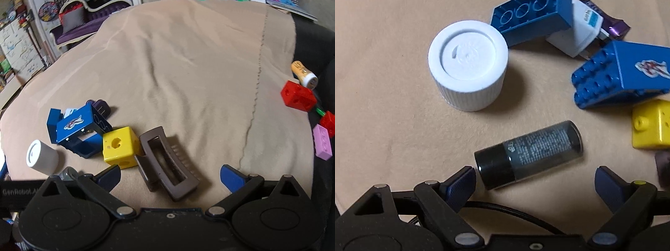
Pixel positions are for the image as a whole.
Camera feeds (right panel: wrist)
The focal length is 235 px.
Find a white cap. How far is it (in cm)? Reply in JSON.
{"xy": [468, 65], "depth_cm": 12.8}
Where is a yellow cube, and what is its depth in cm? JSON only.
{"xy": [658, 125], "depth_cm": 16.1}
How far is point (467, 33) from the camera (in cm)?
13.1
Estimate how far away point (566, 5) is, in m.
0.143
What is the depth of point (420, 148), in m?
0.150
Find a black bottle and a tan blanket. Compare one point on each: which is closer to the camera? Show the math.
Black bottle: at (529, 154), depth ≈ 14.1 cm
Tan blanket: at (378, 6), depth ≈ 16.8 cm
Compare the depths: 14.1 < 16.8
Answer: black bottle
